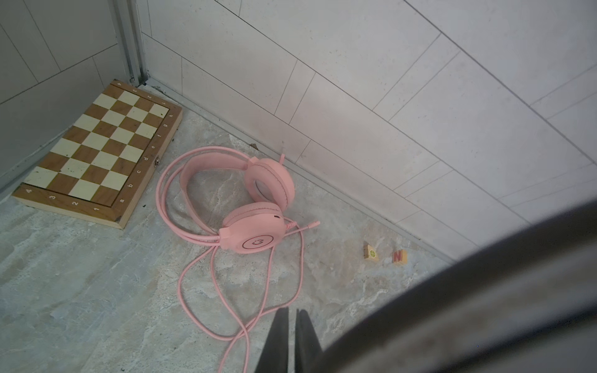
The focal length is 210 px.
Q1. Which has the lower depth value, the spot at (194, 112) or the pink headphones near (258, 238)? Answer in a sentence.
A1. I'd say the pink headphones near (258, 238).

Q2. Work out how far the spot at (257, 108) is from the camera's viewpoint. No need to be exact. Answer in a sentence.
A2. It's roughly 46 cm from the lens.

Q3. The pink headphones near (258, 238) are how far from the chessboard near (96, 151)? No need to be exact. Answer in a sentence.
A3. The distance is about 28 cm.

Q4. Checking: how far is the spot at (448, 117) from my camera right now? No need to be exact. Answer in a sentence.
A4. The depth is 36 cm.

Q5. For this image, determine the depth of the chessboard near (96, 151). No need to be exact. Answer in a sentence.
A5. It's about 32 cm away.

Q6. What's the difference between how far the spot at (145, 115) is and how far the spot at (404, 23) is from the camera? No need to be exact. Tell me briefly.
A6. 9 cm, approximately.

Q7. For this image, determine the depth of the spot at (237, 273). No need to be exact. Answer in a sentence.
A7. I'd estimate 36 cm.

Q8. Need depth of the spot at (101, 178) from the camera. No need to be exact. Tell me briefly.
A8. Approximately 31 cm.

